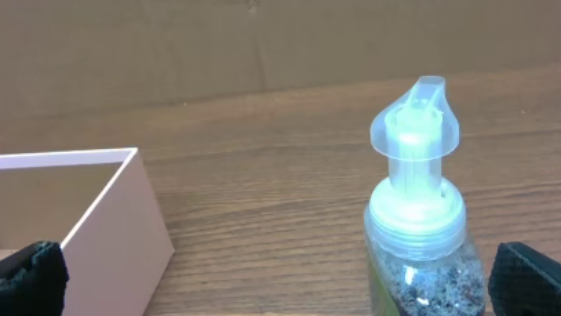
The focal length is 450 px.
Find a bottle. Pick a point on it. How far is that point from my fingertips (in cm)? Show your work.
Where the fingertips would meet: pixel (270, 268), depth ~ 9.5 cm
Bottle: pixel (423, 262), depth ~ 19.1 cm
Ahead = object depth - fingertip depth = 19.1 - 9.5 = 9.6 cm
Right of the fingertips ~ 6.5 cm
Down from the fingertips ~ 3.3 cm
Total distance = sqrt(ahead**2 + right**2 + down**2) = sqrt(9.6**2 + 6.5**2 + 3.3**2) = 12.1 cm
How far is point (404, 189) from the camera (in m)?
0.20
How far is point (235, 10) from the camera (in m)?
0.59
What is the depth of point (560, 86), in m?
0.52
